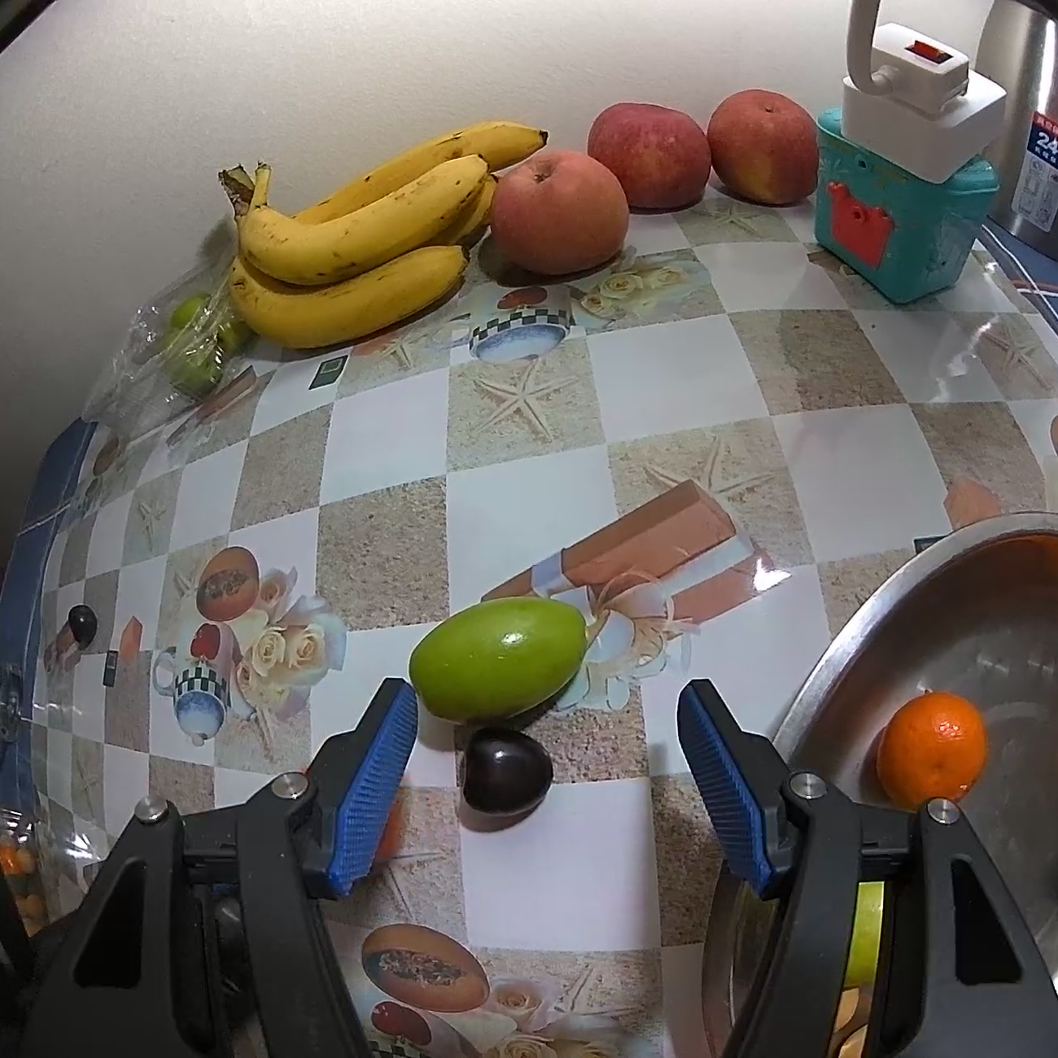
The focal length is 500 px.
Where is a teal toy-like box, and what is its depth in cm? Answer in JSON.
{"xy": [904, 229], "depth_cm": 14.2}
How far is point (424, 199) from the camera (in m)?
0.204
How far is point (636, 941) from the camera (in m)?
0.126
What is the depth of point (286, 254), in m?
0.218
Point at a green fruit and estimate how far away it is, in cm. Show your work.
Pixel: (502, 655)
Edges: (409, 666), (585, 650)
Span in the image = sqrt((585 - 409)**2 + (666 - 650)**2) = 177 px
True span ~ 5.4 cm
Distance = focal length * true span / span in the image = 500 * 5.4 / 177 = 15.3 cm
